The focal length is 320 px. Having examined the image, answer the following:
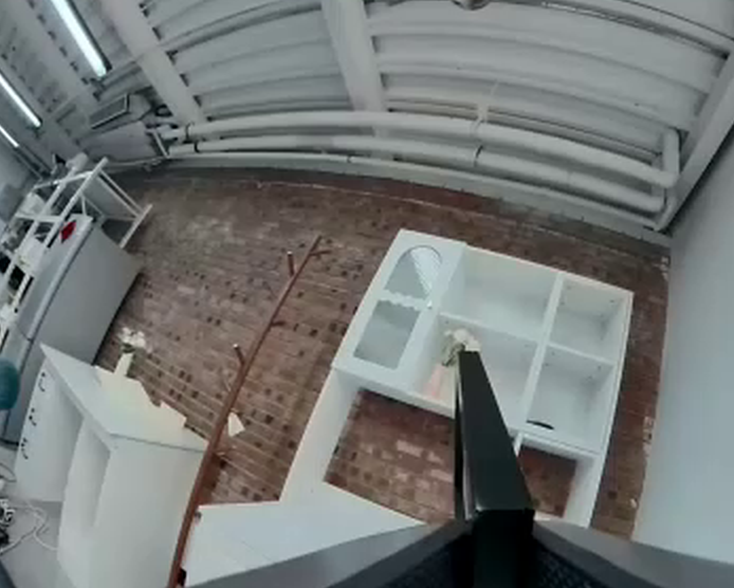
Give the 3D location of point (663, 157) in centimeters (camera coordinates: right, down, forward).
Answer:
(134.7, -77.2, 110.8)

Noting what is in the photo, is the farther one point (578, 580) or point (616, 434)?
point (616, 434)

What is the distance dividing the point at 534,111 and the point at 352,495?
214.0 centimetres

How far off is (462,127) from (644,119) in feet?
3.190

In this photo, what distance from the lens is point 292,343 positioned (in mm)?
1714

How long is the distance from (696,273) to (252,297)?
2.336 m

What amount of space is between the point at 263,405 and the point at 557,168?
6.148 ft

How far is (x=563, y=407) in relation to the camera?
3.370 ft

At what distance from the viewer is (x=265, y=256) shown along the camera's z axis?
212.2 cm

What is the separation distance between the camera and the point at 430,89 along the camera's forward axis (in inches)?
73.31

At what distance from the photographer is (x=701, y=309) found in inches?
32.64

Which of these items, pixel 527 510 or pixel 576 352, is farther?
pixel 576 352

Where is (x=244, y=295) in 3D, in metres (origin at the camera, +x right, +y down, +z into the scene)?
(-0.733, -0.006, 2.017)

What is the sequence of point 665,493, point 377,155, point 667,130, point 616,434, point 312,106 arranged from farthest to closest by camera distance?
point 312,106 → point 377,155 → point 667,130 → point 616,434 → point 665,493

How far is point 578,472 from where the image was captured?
2.737ft

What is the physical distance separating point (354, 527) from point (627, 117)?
7.559ft

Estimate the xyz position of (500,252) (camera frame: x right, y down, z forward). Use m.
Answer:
(0.676, -0.236, 1.590)

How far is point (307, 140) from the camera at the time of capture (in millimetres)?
2175

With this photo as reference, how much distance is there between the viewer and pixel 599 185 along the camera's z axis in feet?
4.190

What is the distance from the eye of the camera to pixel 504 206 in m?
1.749

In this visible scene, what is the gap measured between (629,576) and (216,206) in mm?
2987

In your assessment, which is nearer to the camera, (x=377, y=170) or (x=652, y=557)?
(x=652, y=557)

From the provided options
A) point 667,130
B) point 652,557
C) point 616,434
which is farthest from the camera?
point 667,130
